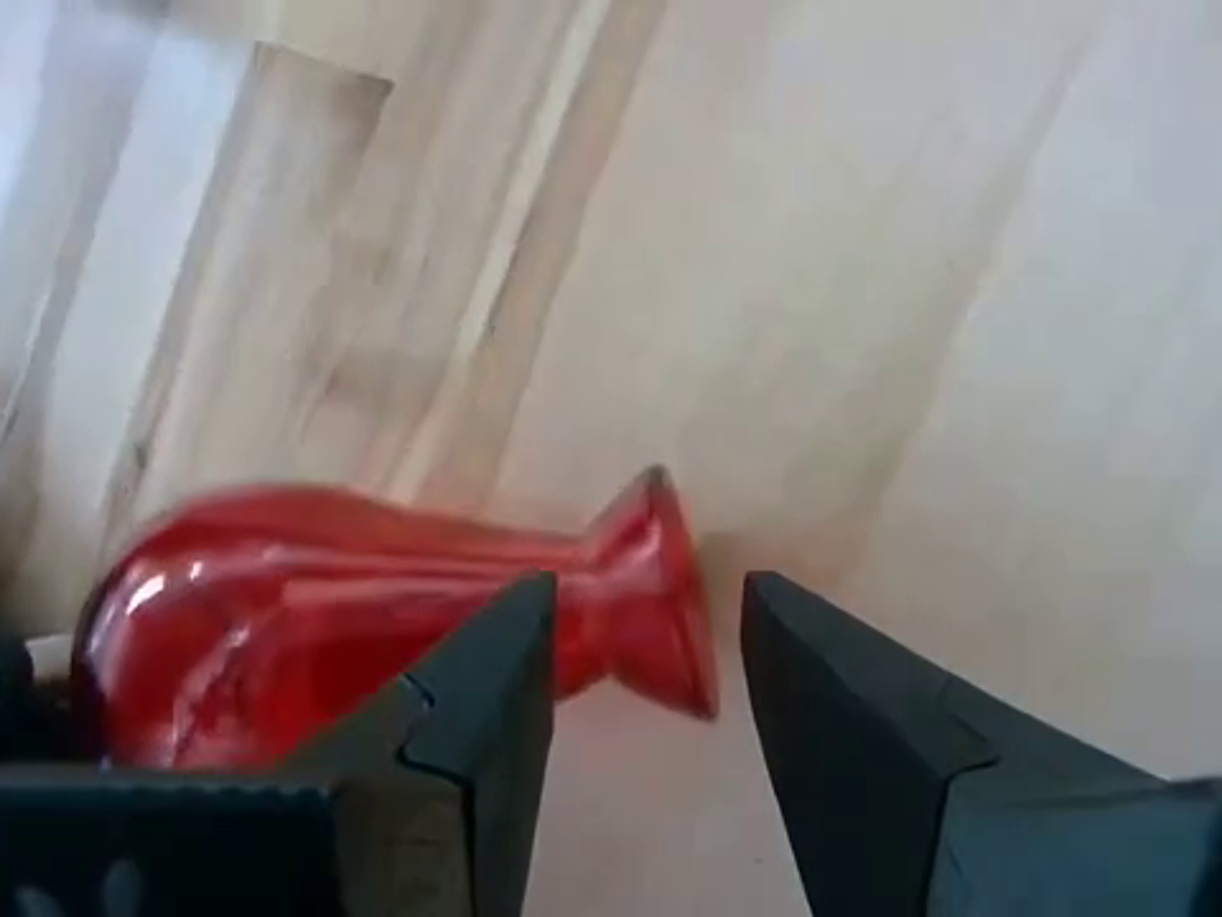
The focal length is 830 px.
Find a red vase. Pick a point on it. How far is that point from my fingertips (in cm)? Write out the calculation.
Where the fingertips would meet: pixel (662, 610), depth ≈ 11.0 cm
Red vase: pixel (283, 594), depth ≈ 14.1 cm
Forward = object depth - fingertip depth = 14.1 - 11.0 = 3.1 cm
Right of the fingertips ≈ -6.2 cm
Down from the fingertips ≈ 0.3 cm
Distance = √(forward² + right² + down²) = √(3.1² + (-6.2)² + 0.3²) = 6.9 cm
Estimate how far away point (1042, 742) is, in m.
0.063
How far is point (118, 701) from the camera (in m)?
0.145
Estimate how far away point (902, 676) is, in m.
0.074
